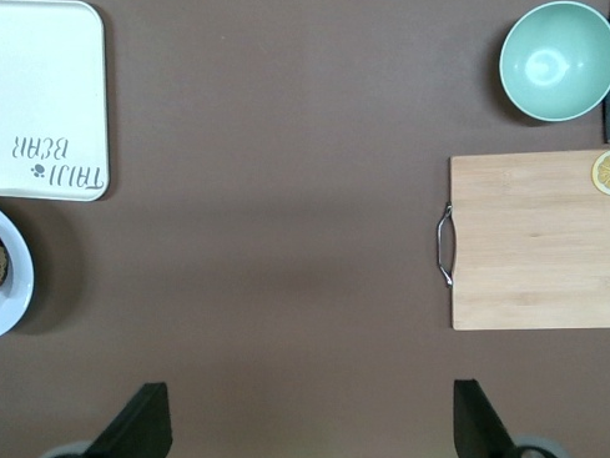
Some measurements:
Q1. I'd like the distance from the camera to point (429, 13).
A1. 582 mm

Q2. How far is point (453, 250) from where the picture was taken?
A2. 633 mm

Q3. Find the distance between point (150, 444) and the camera.
A3. 139 mm

Q4. distance from camera to point (500, 437)?
A4. 113 mm

Q5. How far is point (429, 13) away from point (573, 377)?
A5. 526 mm

